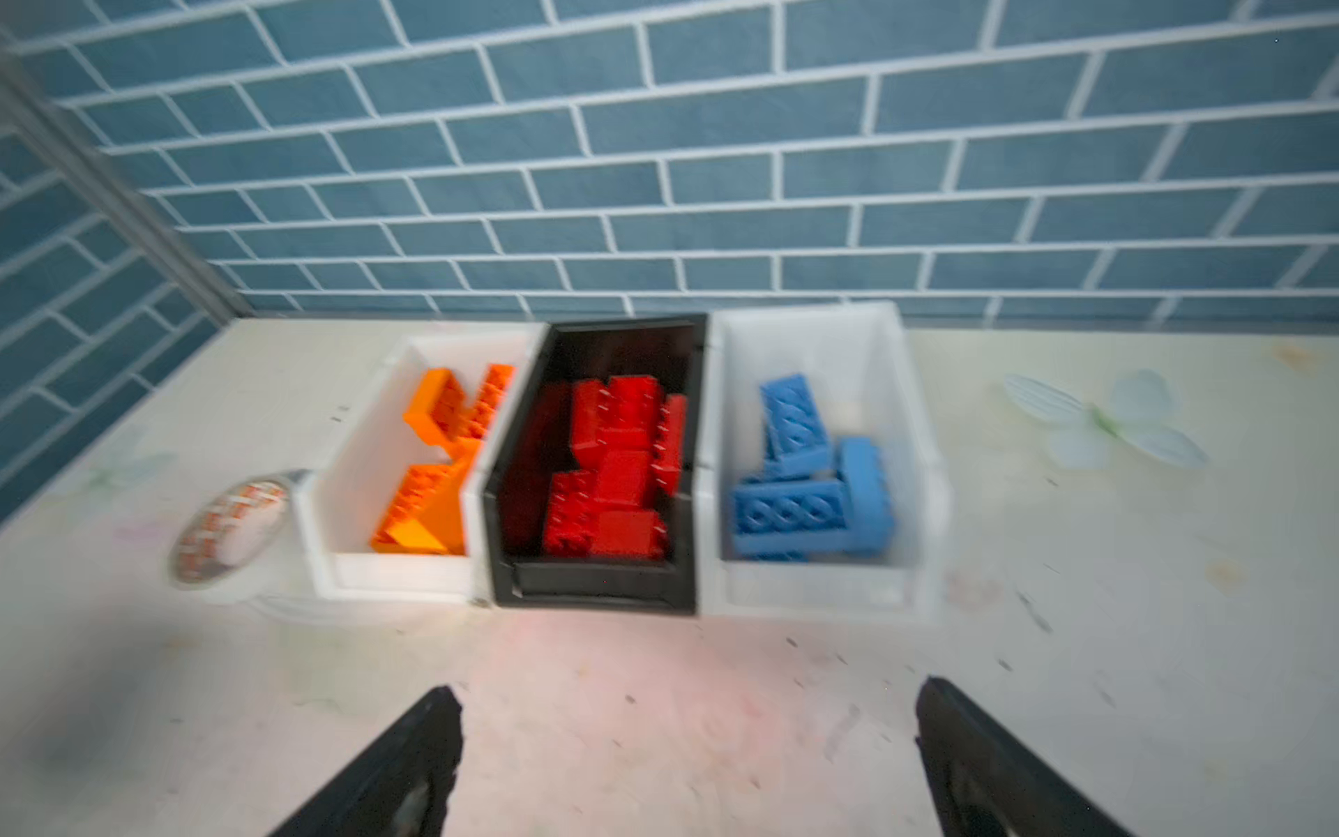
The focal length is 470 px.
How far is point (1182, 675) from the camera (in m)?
0.234
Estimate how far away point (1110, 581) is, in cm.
26.6
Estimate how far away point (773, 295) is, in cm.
45.4
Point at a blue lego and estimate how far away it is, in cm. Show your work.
Position in the image: (797, 448)
Edges: (765, 427), (823, 425)
Apparent span = sqrt((823 - 765)**2 + (427 - 425)**2) = 58 px
Actual span ~ 3.6 cm
Distance = focal length * actual span / apparent span = 470 * 3.6 / 58 = 29.2 cm
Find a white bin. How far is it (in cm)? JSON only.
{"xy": [844, 344], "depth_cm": 32.9}
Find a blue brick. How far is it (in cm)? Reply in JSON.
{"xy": [1109, 155], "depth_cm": 31.4}
